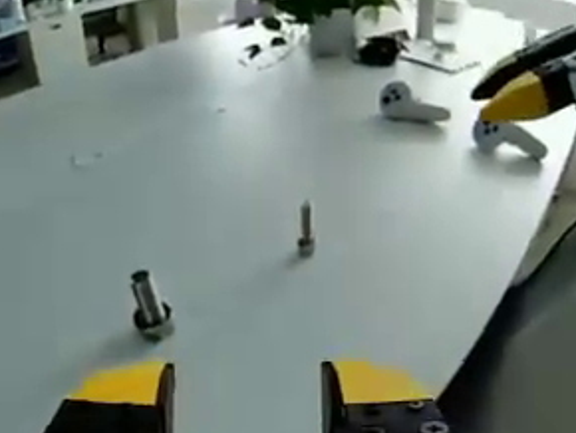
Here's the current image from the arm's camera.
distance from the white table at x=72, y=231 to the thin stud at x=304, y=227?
0.289 m.
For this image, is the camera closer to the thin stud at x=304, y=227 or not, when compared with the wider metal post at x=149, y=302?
No.
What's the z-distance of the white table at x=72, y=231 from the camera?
0.479 m.
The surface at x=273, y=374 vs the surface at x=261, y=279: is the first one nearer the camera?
Yes.
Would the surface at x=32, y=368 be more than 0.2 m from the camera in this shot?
Yes.
